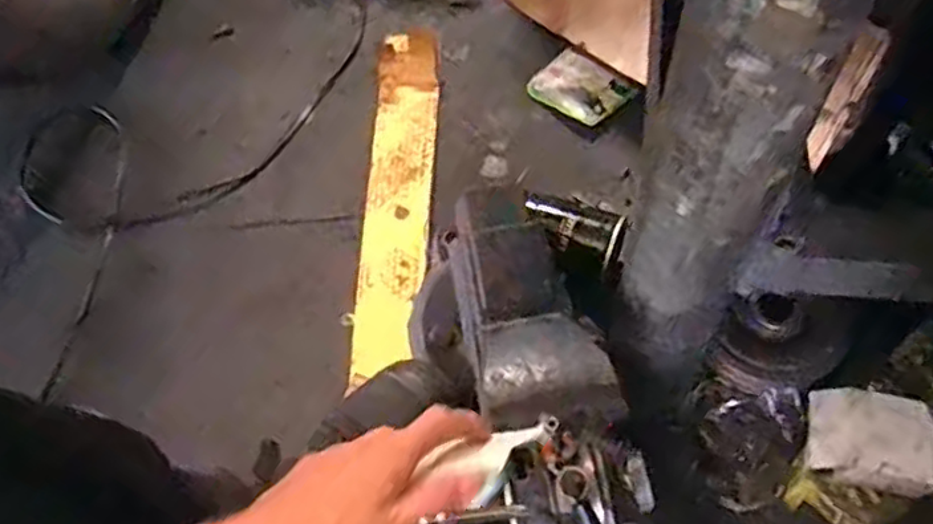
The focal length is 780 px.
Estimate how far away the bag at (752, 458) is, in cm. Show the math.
Edges: (751, 396), (751, 512)
Real size: about 11.1 cm
Size in the image = 512 - 396 = 116 px
Depth = focal length * real size / size in the image = 780 * 11.1 / 116 = 74.6 cm
